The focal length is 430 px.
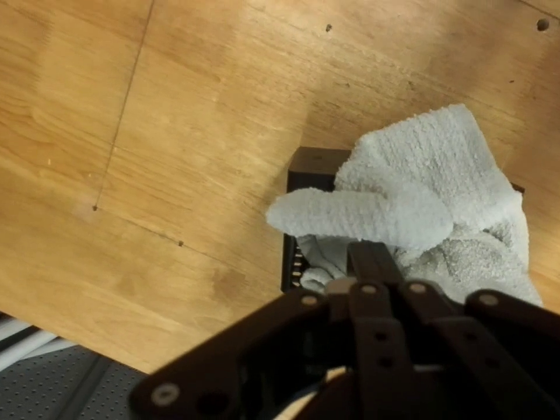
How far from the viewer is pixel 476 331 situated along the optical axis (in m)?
0.10

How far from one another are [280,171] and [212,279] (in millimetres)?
124

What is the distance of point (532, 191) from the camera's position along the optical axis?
364mm

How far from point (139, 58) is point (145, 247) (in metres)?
0.17

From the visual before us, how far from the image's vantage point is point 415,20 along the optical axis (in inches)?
13.39

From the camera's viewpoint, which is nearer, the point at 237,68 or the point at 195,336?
the point at 237,68

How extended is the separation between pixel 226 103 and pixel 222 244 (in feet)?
0.42

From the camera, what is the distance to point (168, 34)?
362mm

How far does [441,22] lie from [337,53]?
0.278 ft

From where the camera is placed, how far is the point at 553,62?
337 millimetres

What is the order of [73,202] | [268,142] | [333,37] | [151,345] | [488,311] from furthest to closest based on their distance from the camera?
1. [151,345]
2. [73,202]
3. [268,142]
4. [333,37]
5. [488,311]

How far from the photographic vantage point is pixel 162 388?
0.09m

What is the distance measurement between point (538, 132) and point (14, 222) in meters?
0.48

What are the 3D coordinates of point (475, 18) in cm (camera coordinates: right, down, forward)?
(15.4, -15.1, 33.5)

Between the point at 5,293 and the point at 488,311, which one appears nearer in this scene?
the point at 488,311

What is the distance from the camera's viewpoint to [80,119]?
0.39 metres

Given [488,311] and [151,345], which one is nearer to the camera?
[488,311]

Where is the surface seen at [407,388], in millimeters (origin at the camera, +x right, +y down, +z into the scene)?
(24, 33, 79)

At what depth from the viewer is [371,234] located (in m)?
0.17

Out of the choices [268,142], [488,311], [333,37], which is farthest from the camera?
[268,142]

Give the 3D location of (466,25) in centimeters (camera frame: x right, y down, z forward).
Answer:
(14.8, -14.6, 33.7)

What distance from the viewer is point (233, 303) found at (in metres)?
0.42

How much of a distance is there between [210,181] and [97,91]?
0.12 m
